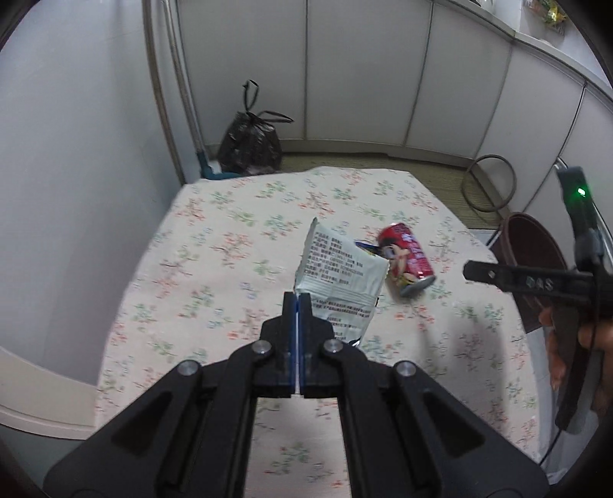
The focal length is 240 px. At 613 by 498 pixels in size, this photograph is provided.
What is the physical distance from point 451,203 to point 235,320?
0.868 metres

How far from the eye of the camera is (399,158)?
903 millimetres

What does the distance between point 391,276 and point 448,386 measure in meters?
0.165

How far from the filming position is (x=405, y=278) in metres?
0.250

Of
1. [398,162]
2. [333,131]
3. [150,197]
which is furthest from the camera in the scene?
[398,162]

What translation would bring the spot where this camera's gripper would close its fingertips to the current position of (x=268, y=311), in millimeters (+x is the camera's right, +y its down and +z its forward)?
(-33, 48, 137)

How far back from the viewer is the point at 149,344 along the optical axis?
23.1 cm

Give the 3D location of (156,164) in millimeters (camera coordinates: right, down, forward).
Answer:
(-369, -201, 518)

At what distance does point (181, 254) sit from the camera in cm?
30.6

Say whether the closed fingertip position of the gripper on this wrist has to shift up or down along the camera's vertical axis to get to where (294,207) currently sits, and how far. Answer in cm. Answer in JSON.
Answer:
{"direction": "up", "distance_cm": 8.7}

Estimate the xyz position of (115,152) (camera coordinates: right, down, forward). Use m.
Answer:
(-0.368, -0.181, 0.349)

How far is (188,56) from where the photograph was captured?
528mm

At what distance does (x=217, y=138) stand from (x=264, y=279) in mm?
730

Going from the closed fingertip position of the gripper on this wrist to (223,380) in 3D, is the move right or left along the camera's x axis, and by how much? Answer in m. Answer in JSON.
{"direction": "left", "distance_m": 0.022}

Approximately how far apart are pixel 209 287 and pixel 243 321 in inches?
2.46

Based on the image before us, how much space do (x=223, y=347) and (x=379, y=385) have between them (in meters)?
0.220

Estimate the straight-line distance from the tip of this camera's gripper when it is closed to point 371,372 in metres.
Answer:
0.071

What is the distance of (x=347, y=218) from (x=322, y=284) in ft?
0.770

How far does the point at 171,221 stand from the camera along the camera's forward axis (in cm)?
34.0

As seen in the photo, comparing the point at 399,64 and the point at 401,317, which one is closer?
the point at 401,317

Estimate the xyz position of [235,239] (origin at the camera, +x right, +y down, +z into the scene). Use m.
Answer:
(-0.086, -0.003, 0.321)

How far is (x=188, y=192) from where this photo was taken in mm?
376

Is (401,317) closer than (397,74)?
Yes

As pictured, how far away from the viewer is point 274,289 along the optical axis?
0.284 m

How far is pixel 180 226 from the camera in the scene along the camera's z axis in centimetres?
33.4

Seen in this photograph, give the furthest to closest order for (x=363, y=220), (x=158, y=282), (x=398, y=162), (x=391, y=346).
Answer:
(x=398, y=162)
(x=363, y=220)
(x=158, y=282)
(x=391, y=346)

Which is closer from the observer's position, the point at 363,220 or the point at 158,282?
the point at 158,282
